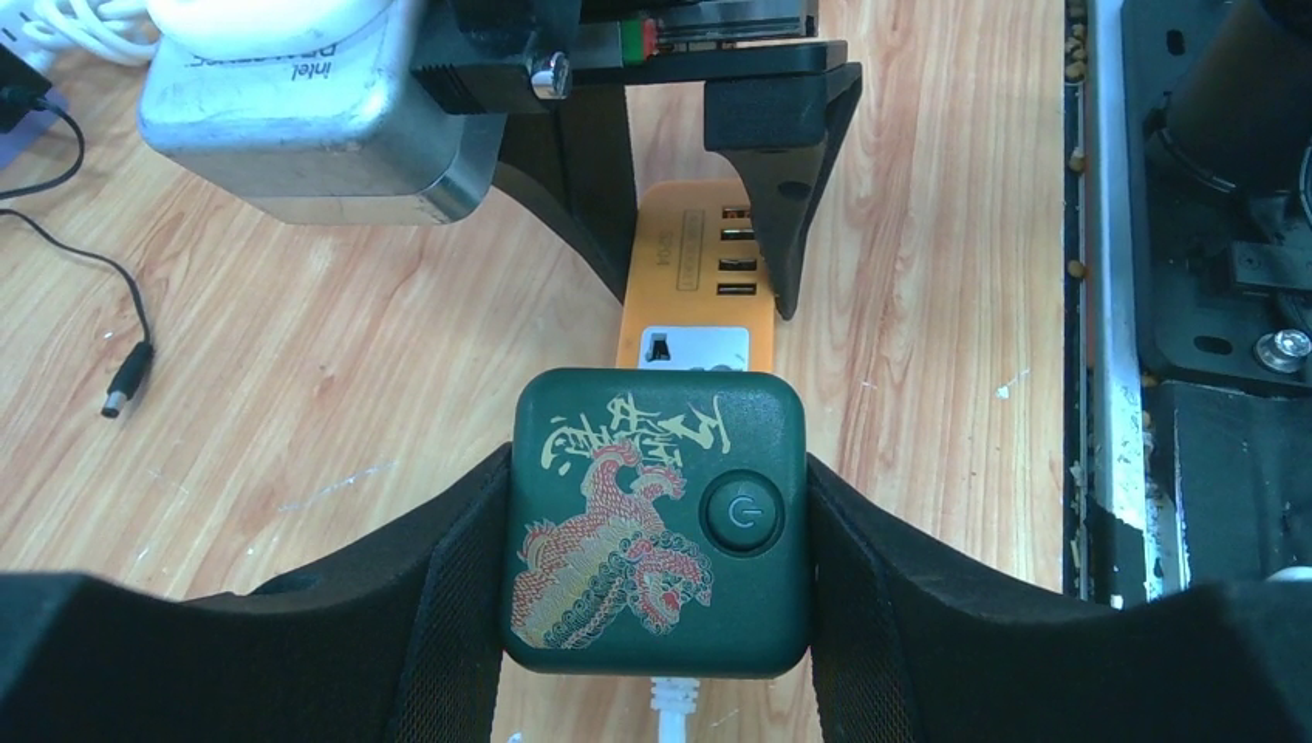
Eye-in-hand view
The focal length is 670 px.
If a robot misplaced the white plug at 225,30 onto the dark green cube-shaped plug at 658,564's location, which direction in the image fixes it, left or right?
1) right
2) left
2
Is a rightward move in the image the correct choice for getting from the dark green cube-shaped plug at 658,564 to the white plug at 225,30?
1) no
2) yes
1
